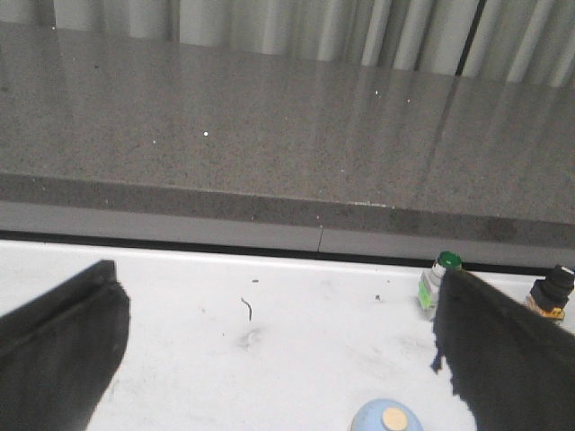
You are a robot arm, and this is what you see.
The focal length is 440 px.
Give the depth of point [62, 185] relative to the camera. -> 50.0cm
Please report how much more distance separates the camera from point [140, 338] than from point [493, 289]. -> 35.3cm
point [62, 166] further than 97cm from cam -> No
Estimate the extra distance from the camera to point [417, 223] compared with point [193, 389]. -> 13.7cm
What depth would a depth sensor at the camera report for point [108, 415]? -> 37.2cm
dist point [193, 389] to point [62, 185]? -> 27.0cm
